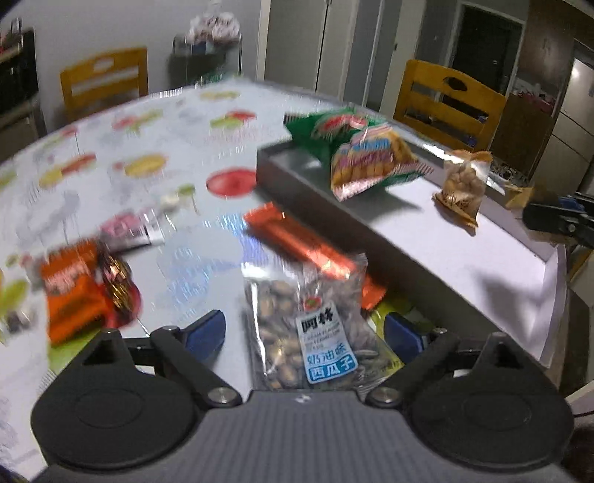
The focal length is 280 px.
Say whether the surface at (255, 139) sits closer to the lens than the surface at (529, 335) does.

No.

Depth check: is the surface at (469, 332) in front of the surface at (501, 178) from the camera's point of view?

Yes.

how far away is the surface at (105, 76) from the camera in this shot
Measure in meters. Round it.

0.83m.

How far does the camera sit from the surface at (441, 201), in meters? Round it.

0.27m.

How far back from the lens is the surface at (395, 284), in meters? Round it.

0.18m.

